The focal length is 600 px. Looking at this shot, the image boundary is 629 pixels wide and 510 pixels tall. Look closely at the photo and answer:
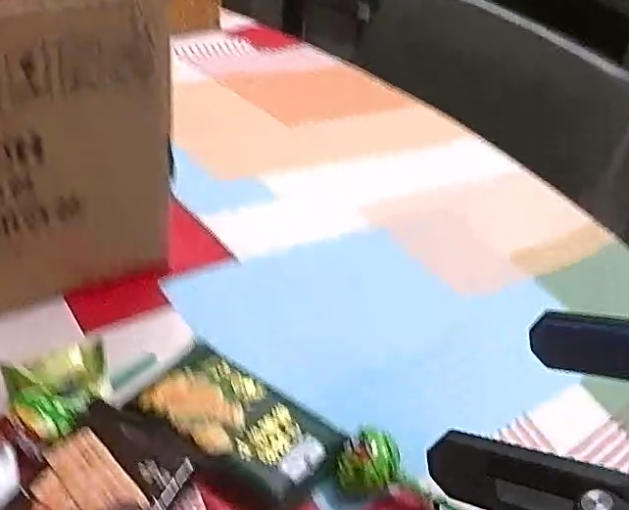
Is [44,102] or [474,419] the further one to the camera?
[474,419]

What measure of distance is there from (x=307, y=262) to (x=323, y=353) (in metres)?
0.072

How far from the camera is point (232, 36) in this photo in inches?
27.97

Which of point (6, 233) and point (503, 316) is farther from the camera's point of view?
point (503, 316)

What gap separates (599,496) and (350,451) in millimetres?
125

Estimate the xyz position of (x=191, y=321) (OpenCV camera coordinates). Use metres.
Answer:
(-0.059, 0.032, 0.286)

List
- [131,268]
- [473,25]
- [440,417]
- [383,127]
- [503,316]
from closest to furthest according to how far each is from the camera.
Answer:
[440,417]
[131,268]
[503,316]
[383,127]
[473,25]

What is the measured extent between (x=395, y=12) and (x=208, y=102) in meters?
0.352

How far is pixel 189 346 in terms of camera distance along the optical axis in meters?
0.270

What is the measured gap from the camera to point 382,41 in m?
0.749

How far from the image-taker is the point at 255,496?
20.4cm

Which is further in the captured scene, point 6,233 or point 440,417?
point 440,417

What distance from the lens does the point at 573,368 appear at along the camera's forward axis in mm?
177

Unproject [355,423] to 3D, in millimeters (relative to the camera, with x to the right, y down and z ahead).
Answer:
(19, 71, 254)

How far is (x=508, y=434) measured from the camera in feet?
0.874

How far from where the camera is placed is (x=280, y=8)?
2091mm

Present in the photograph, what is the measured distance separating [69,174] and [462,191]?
30.5cm

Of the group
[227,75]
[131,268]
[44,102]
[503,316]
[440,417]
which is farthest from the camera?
[227,75]

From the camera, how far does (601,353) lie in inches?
6.64

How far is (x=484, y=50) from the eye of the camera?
2.184 ft

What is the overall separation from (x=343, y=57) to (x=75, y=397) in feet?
6.302

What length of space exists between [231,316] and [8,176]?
12.6cm

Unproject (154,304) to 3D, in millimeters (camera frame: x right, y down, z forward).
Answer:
(-79, 24, 292)
